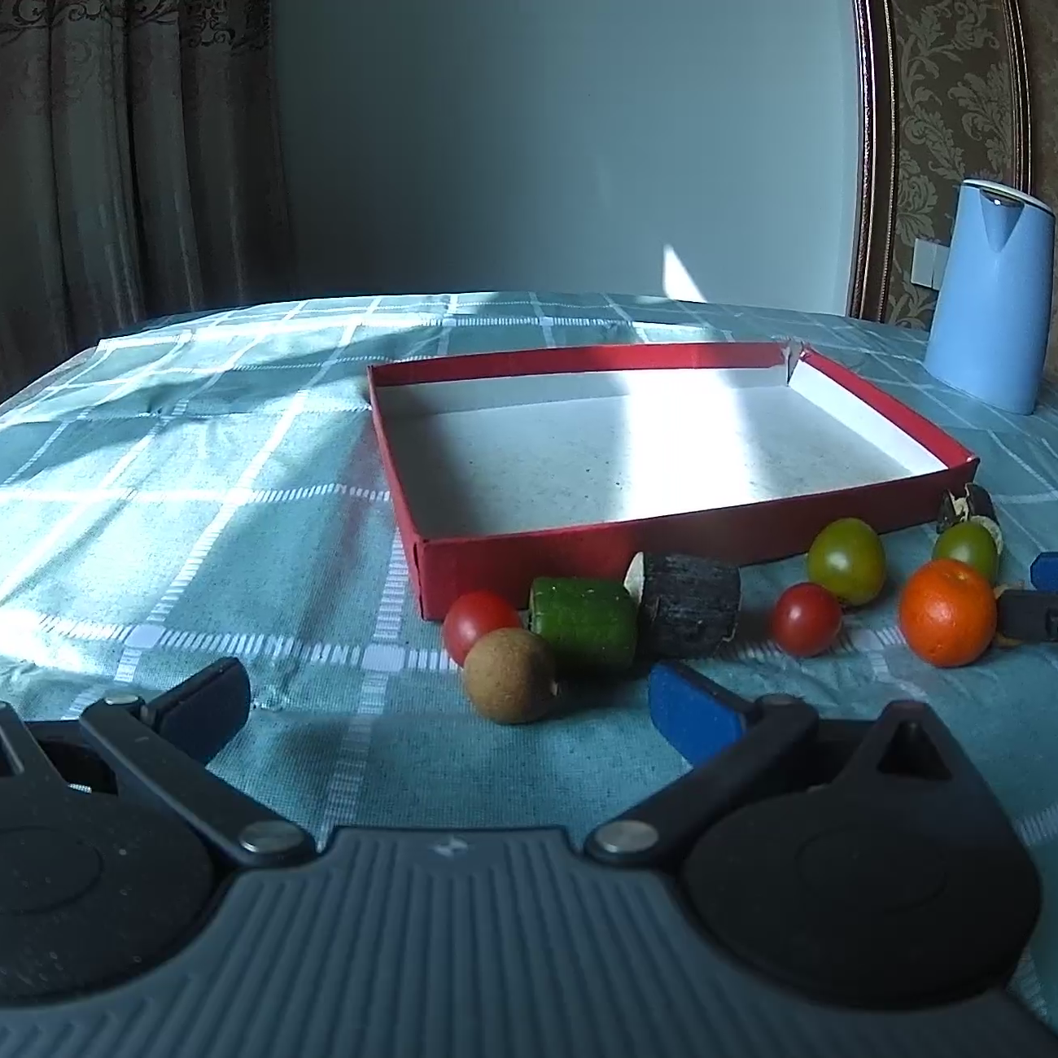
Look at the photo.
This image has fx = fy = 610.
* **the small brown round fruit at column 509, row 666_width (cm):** 2.5
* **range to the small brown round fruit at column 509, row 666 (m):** 0.156
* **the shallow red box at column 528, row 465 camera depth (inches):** 12.0
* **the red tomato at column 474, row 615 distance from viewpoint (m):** 0.184
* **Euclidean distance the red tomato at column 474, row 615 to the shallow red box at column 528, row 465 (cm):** 13.9
